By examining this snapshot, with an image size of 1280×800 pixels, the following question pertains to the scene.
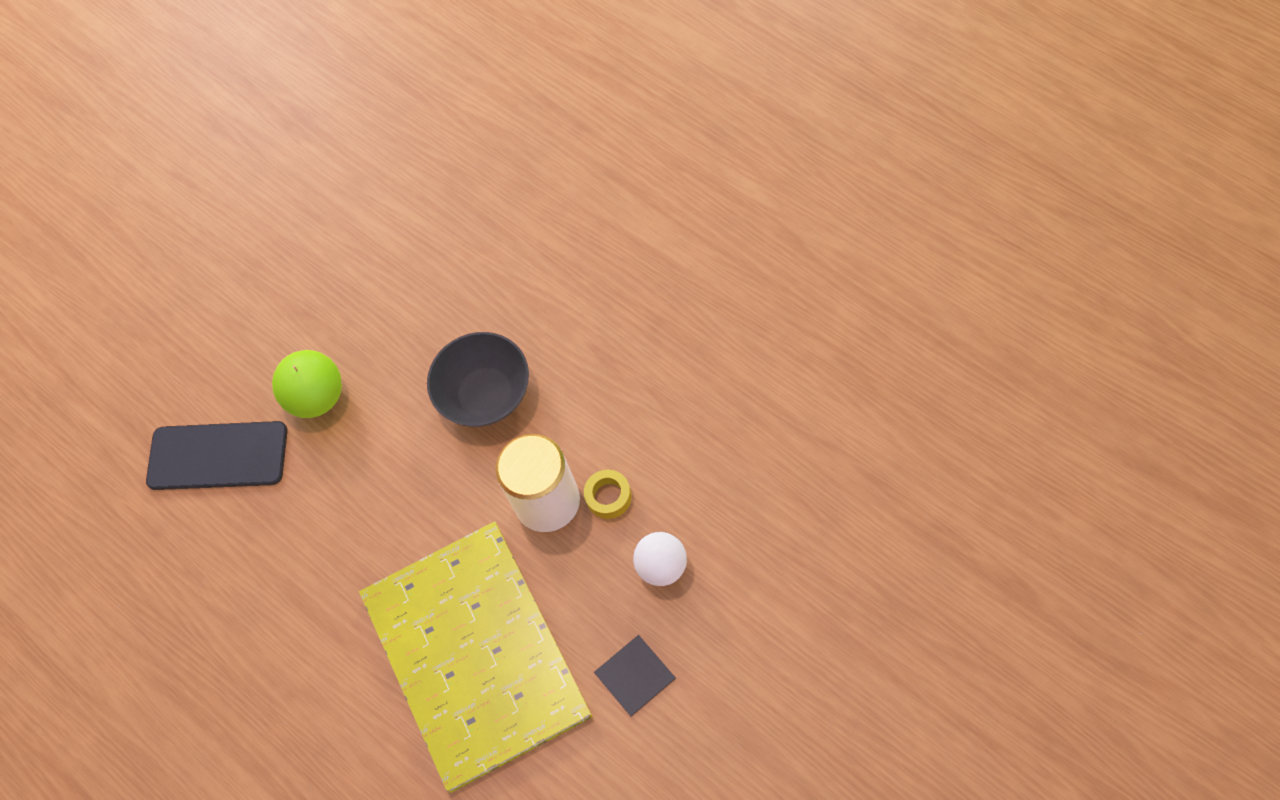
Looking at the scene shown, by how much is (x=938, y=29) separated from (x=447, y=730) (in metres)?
1.035

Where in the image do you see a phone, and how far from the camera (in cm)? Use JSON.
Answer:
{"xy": [217, 455], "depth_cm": 172.7}

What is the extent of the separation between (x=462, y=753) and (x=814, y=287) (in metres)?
0.656

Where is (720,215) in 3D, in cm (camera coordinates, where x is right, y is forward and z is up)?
(9.6, 179.2, 22.1)

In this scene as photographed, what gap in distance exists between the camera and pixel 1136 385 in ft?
5.383

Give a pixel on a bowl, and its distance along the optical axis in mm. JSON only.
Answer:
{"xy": [478, 379], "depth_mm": 1734}

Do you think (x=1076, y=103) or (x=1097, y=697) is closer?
(x=1097, y=697)

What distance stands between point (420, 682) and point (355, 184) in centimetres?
65.0

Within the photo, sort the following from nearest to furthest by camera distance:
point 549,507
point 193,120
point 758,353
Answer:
1. point 549,507
2. point 758,353
3. point 193,120

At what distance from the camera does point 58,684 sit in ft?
5.388

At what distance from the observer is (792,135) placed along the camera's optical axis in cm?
182.7

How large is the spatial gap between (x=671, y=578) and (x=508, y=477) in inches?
7.92

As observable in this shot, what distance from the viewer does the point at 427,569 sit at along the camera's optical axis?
64.29 inches

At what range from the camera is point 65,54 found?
6.614 feet

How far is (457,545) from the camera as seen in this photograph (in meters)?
1.641

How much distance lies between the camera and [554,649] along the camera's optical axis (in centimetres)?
157.9

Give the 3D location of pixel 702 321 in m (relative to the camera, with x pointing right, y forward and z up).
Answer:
(0.072, 1.736, 0.091)

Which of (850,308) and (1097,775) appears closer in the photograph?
(1097,775)

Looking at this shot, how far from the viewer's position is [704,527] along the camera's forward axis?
1631mm
